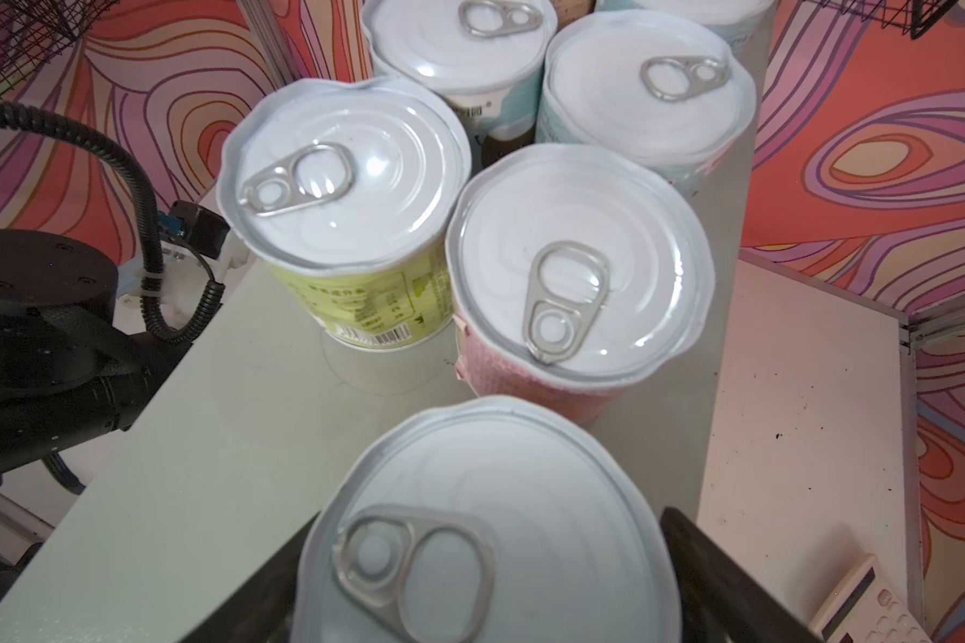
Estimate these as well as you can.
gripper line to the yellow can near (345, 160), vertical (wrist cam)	up 3 inches
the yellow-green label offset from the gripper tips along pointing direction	2 inches
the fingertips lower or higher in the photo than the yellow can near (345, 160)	lower
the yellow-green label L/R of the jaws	left
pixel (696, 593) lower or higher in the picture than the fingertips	lower
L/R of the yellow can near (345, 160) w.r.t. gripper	left
